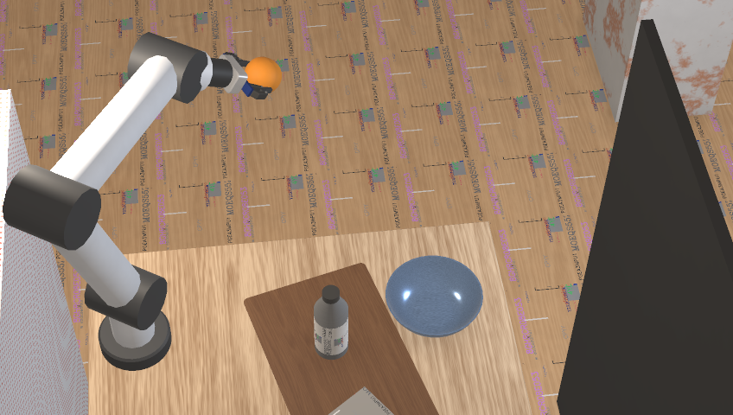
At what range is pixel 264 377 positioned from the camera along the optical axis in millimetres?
2449

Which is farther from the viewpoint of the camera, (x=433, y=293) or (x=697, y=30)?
(x=697, y=30)

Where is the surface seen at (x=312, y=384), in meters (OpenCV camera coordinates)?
(-0.093, 0.303, 2.440)

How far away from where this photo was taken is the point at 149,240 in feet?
11.55

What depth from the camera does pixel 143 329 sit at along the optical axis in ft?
7.76

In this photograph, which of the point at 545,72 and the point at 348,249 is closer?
the point at 348,249

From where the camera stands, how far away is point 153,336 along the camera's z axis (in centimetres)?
245.7

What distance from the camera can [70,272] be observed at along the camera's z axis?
3457mm

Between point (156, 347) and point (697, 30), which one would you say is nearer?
point (156, 347)

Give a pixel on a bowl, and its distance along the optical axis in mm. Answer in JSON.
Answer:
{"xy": [434, 296], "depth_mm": 2556}

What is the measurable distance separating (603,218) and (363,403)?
623 millimetres

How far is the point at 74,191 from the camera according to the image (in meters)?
1.99

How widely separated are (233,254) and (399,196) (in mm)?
1063

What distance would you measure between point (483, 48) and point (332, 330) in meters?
1.73

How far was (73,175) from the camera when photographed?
2.05 metres

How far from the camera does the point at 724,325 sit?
204.1 centimetres

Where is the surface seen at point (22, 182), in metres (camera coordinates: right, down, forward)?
(-0.482, -0.035, 1.999)

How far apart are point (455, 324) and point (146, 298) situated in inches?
21.67
